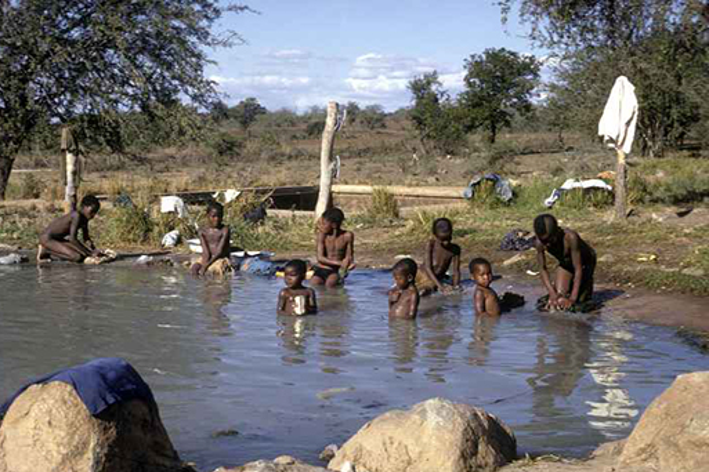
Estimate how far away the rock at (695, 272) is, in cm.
1097.3
